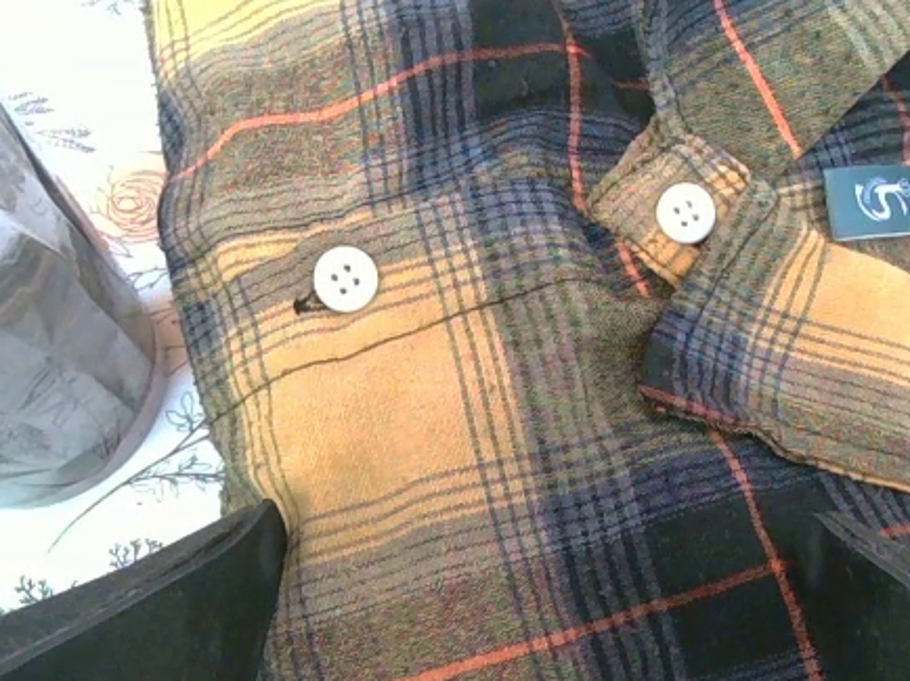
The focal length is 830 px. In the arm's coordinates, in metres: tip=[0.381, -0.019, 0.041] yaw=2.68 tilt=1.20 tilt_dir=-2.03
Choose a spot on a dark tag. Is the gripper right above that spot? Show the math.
Dark tag: at (898, 198)
Spot straight below the gripper: (539, 529)
Gap right in the image ≈ 0.077 m
Gap up in the image ≈ 0.074 m
Image right, in the arm's axes = (cos(yaw), sin(yaw)) = (cos(2.68), sin(2.68)) = (-0.895, 0.445)
Image up, in the arm's axes = (-sin(yaw), cos(yaw)) = (-0.445, -0.895)
Move = gap right · image right + gap up · image up = 0.077 · (-0.895, 0.445) + 0.074 · (-0.445, -0.895) = (-0.102, -0.032) m
Goal = tip + move = (0.381, -0.019) + (-0.102, -0.032) = (0.279, -0.051) m
Length of the move = √((-0.102)² + (-0.032)²) = 0.107 m
Lined up (within 0.02 m)? 0.107 ≥ 0.02, so no
